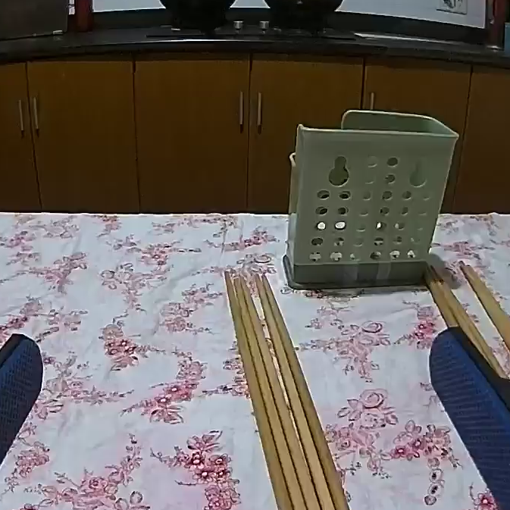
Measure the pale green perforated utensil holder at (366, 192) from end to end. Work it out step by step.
Physical span: about 15.9 cm
Edge pixels: (365, 287), (376, 111)
Apparent span = sqrt((376 - 365)^2 + (287 - 111)^2) = 176 px
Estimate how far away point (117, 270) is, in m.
0.422
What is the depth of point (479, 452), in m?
0.082
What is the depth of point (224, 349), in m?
0.328
